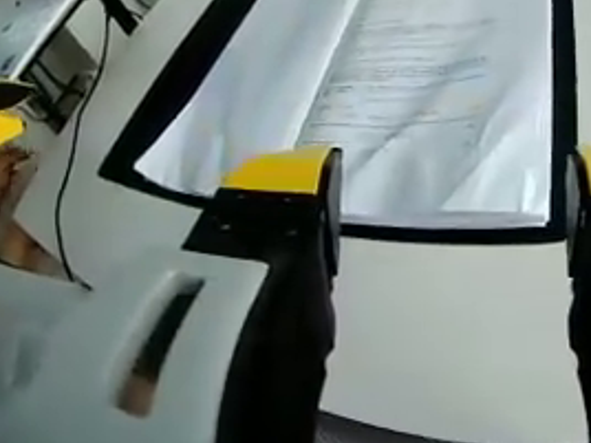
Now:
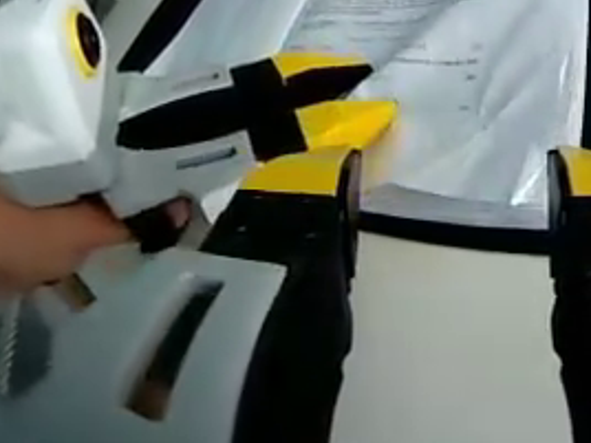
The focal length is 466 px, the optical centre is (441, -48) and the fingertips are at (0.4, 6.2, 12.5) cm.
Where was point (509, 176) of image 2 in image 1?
[515, 192]
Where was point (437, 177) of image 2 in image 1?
[454, 199]
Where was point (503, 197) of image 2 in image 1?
[513, 207]
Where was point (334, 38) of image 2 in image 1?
[353, 100]
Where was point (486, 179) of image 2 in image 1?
[492, 195]
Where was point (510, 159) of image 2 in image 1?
[513, 181]
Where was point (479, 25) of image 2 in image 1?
[475, 93]
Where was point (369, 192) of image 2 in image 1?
[398, 212]
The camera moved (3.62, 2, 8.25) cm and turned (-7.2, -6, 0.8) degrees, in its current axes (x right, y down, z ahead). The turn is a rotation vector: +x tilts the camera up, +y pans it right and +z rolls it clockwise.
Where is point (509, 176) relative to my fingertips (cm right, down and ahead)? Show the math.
Same point in image 1: (515, 192)
Lens distortion: too large to triangulate
Depth ≈ 15.1 cm
Right of the camera ≈ 2.4 cm
Down from the camera ≈ 8.0 cm
From the fingertips = (right, down, depth) - fingertips = (2.4, 8.0, 15.1) - (0.4, 6.2, 12.5) = (2.0, 1.8, 2.6) cm
Would closing now pinch that exact spot? no
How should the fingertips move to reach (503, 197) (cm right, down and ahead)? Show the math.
Same point in image 1: (513, 207)
Lens distortion: too large to triangulate
Depth ≈ 14.6 cm
Right of the camera ≈ 2.2 cm
Down from the camera ≈ 8.6 cm
From the fingertips = (right, down, depth) - fingertips = (2.2, 8.6, 14.6) - (0.4, 6.2, 12.5) = (1.8, 2.4, 2.1) cm
Would closing now pinch that exact spot? no
